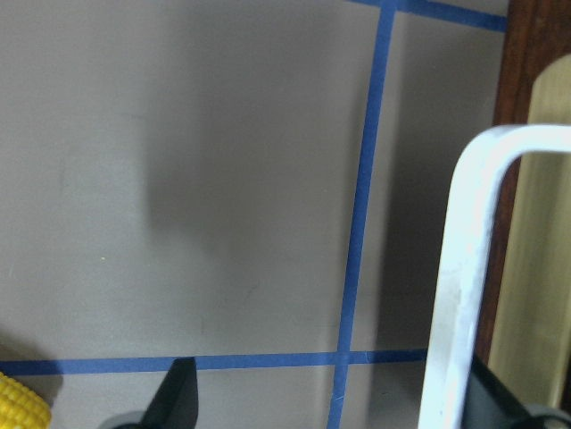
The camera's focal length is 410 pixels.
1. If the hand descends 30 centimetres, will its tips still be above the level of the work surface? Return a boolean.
false
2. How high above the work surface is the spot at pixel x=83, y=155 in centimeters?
0.0 centimetres
